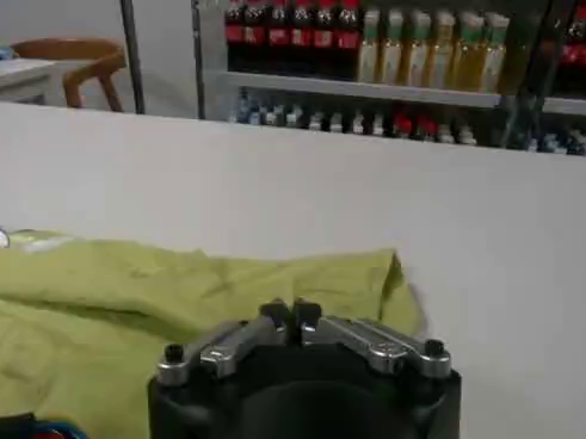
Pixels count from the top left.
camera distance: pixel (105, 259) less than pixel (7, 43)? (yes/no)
yes

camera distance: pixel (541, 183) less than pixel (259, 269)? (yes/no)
no

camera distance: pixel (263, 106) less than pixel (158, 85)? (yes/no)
yes

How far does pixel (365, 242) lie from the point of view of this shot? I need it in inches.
13.9 inches

